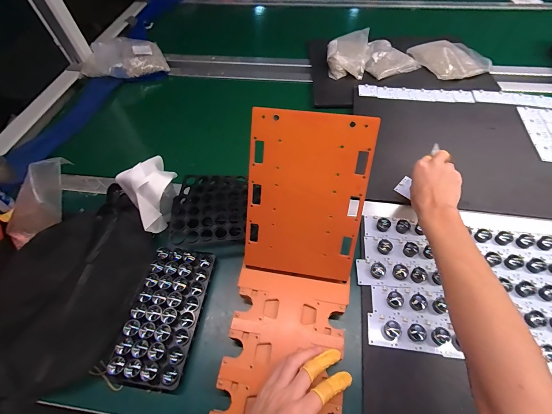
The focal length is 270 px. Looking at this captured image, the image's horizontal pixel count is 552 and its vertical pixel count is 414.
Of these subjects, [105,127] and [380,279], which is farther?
[105,127]

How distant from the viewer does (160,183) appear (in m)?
0.45

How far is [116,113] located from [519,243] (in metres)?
1.04

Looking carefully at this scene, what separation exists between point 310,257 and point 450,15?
4.068 feet

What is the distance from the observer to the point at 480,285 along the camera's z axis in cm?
29.6

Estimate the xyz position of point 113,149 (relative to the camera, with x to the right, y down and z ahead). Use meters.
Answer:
(-0.527, -0.185, 0.872)

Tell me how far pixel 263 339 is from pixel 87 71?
0.92m

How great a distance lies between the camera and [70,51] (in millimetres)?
859

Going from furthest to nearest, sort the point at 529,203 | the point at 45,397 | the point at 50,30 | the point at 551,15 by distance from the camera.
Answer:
the point at 551,15, the point at 50,30, the point at 529,203, the point at 45,397

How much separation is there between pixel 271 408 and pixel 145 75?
2.896 ft

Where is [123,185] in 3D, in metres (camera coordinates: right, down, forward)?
(-0.258, -0.036, 0.457)

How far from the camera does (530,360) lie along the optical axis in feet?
0.78

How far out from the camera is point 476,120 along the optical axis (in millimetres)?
641

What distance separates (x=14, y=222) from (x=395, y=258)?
65.2cm

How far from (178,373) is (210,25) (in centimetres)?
132.5

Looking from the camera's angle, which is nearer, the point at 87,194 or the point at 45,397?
the point at 45,397

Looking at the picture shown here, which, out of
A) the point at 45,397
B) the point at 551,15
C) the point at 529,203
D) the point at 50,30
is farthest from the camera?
the point at 551,15

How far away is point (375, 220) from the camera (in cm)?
50.0

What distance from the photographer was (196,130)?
1.01 meters

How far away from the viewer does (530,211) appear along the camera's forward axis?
517 millimetres

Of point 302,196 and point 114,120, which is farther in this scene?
point 114,120

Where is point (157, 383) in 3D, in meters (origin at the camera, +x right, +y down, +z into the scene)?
(-0.158, 0.234, 0.358)

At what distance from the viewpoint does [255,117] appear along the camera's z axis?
35.2cm
